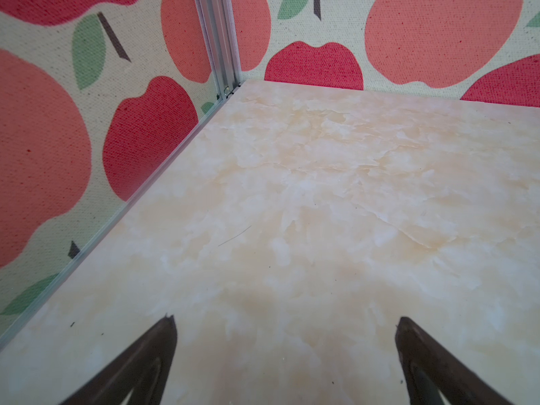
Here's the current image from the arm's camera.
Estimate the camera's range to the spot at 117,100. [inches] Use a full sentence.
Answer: Looking through the camera, the spot at 117,100 is about 10.6 inches away.
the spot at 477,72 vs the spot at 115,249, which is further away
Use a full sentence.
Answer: Depth comparison of the spot at 477,72 and the spot at 115,249: the farther is the spot at 477,72.
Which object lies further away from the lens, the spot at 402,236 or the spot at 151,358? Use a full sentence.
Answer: Between the spot at 151,358 and the spot at 402,236, the one that lies farther from the camera is the spot at 402,236.
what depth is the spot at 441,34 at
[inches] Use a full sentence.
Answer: By my estimate, the spot at 441,34 is 12.0 inches from the camera.
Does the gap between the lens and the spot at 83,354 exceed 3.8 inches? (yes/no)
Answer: Yes.
